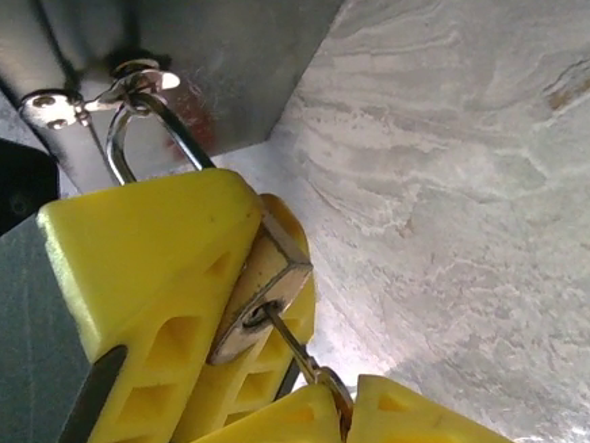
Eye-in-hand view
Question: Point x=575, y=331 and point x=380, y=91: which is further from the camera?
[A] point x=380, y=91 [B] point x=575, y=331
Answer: [A]

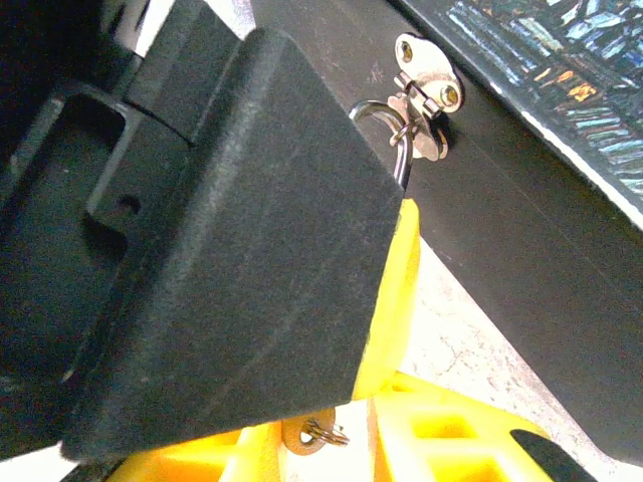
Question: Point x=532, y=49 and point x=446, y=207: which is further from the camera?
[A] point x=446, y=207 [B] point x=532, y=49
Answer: [A]

